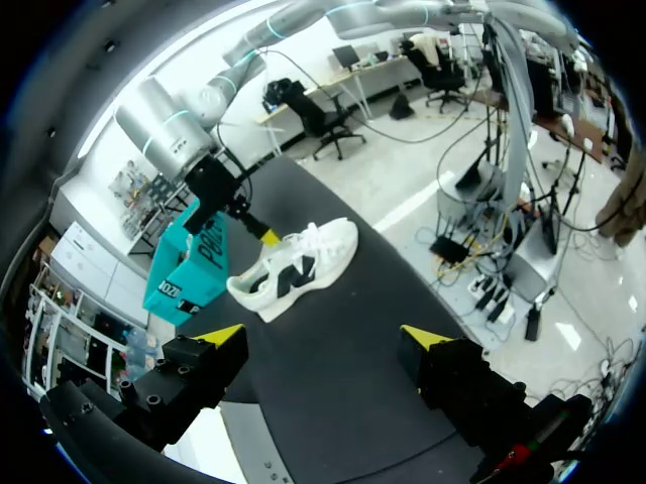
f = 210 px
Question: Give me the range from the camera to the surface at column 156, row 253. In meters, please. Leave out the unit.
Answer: 0.66

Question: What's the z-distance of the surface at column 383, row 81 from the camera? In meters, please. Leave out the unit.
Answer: 2.88

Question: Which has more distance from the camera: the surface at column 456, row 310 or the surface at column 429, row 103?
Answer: surface at column 429, row 103

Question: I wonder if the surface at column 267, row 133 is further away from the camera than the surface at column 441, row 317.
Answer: yes

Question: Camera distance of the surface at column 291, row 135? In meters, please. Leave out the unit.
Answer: 3.04

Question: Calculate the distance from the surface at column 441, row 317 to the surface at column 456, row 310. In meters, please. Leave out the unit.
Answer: 0.69

